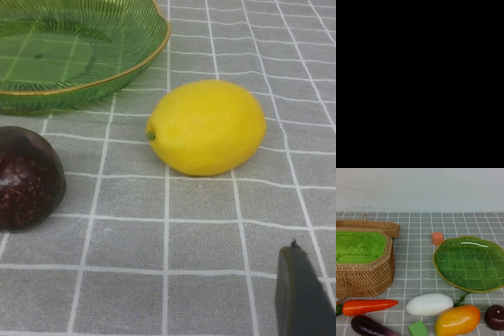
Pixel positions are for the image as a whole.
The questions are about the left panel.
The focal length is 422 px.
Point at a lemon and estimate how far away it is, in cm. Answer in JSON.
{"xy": [207, 127], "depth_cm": 27.2}
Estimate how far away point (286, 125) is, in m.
0.374
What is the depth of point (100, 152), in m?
0.325
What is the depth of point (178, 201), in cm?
29.5
